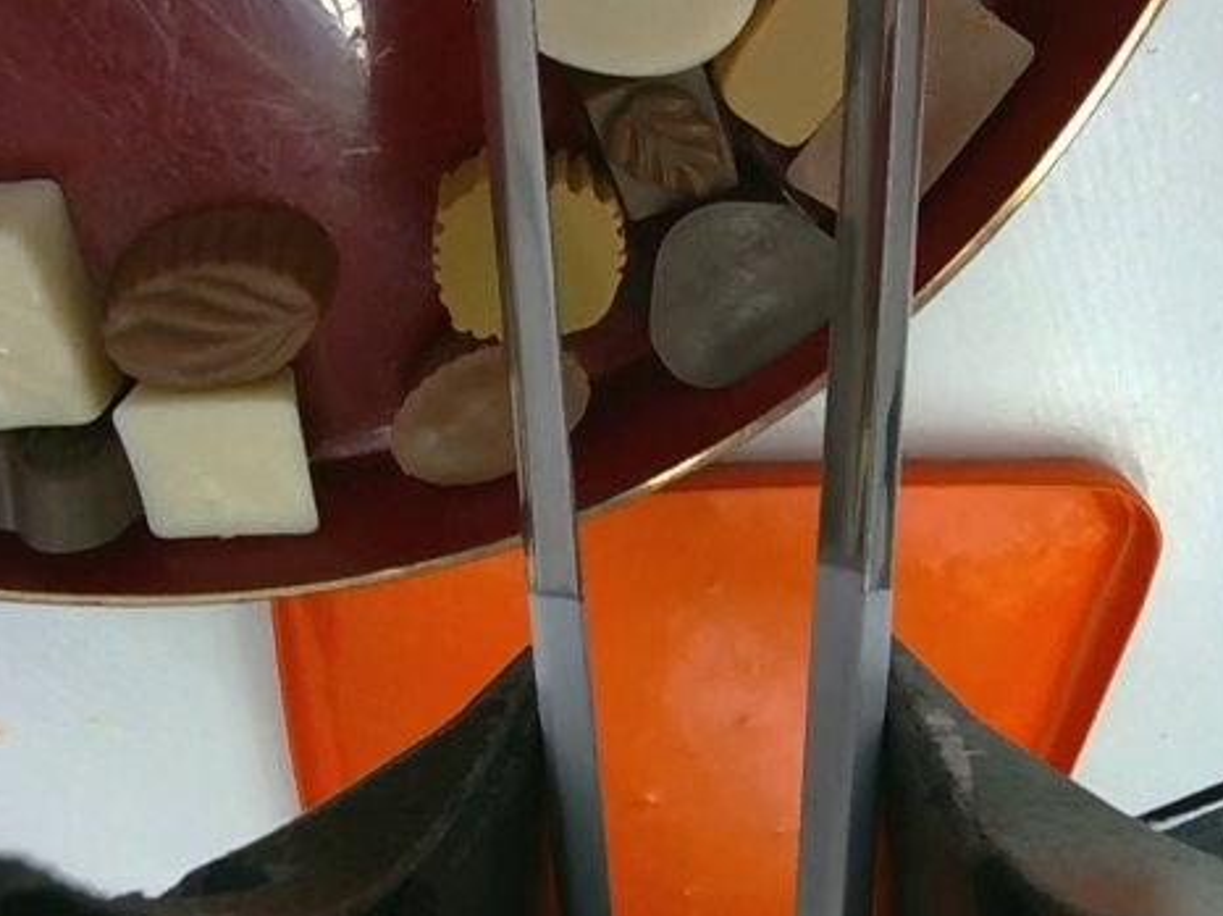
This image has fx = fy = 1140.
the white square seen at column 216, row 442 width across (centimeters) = 2.7
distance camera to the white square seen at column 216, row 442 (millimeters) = 181
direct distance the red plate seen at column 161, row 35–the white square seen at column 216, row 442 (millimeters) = 60
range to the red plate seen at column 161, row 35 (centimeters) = 15.7
